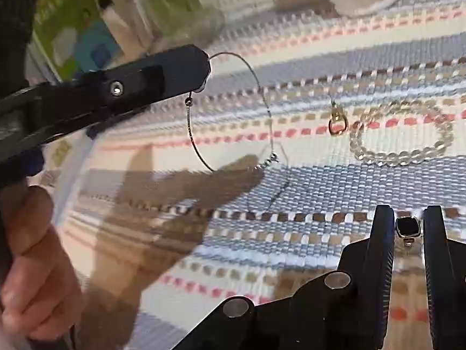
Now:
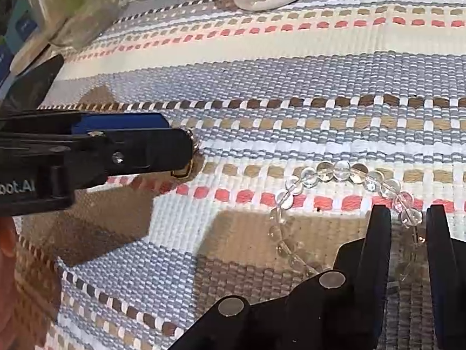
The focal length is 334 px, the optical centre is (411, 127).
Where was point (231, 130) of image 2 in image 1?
[369, 88]
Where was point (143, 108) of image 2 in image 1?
[281, 87]
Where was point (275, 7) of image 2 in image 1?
[375, 12]
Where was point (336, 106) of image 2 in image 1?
[442, 66]
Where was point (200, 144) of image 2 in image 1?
[345, 99]
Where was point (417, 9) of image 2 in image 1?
out of view
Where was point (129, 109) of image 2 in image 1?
[265, 90]
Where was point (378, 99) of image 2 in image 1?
out of view
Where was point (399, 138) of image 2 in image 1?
out of view
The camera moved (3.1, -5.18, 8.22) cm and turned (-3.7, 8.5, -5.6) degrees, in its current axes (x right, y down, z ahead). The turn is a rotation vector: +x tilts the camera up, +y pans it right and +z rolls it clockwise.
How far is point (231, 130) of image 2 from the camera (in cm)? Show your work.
Match in image 1: (369, 88)
Lens distortion: too large to triangulate
Depth ≈ 15.8 cm
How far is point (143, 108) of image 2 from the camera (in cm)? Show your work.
Match in image 1: (281, 87)
Lens distortion: too large to triangulate
Depth ≈ 16.9 cm
